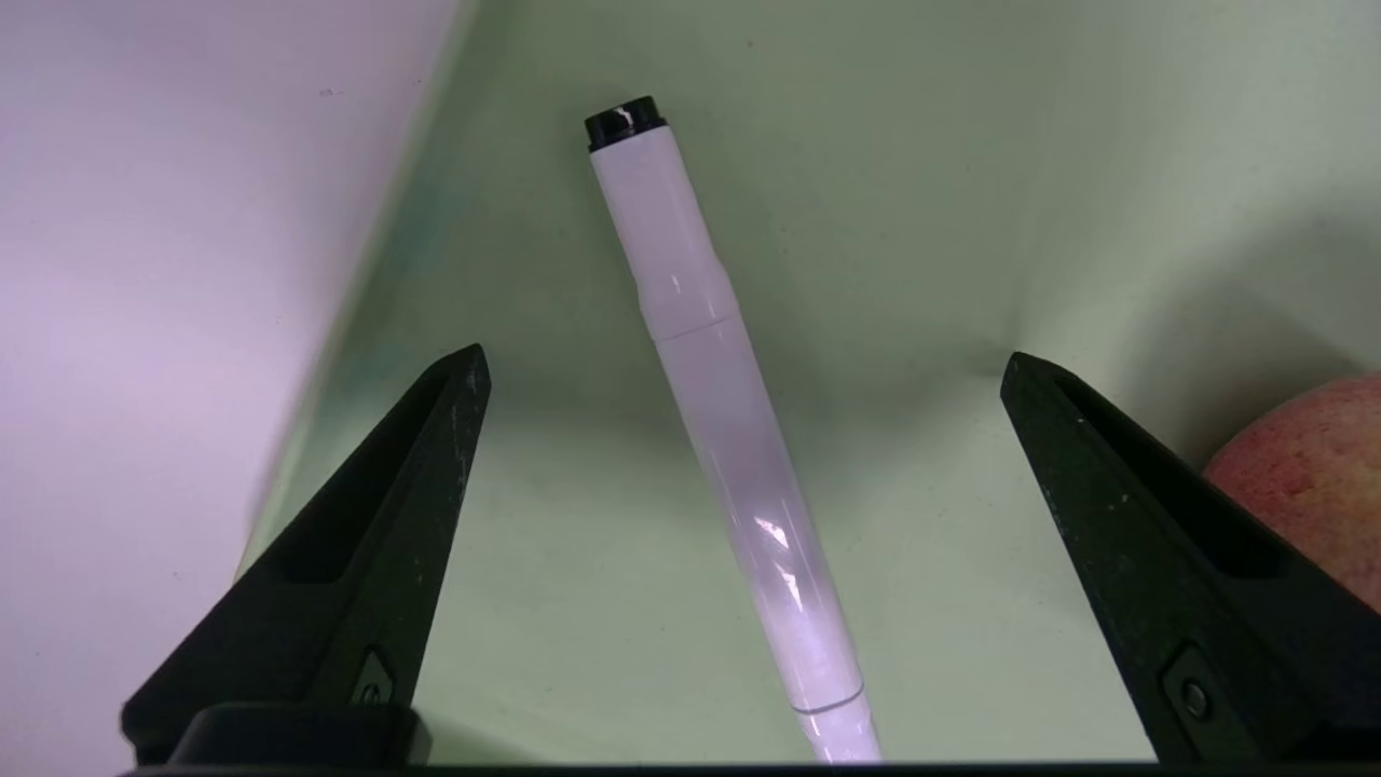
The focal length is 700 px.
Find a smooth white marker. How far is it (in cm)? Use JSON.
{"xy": [744, 464], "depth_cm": 12.5}
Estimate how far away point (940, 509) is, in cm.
13.9
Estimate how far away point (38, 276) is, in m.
0.125
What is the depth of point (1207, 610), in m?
0.073
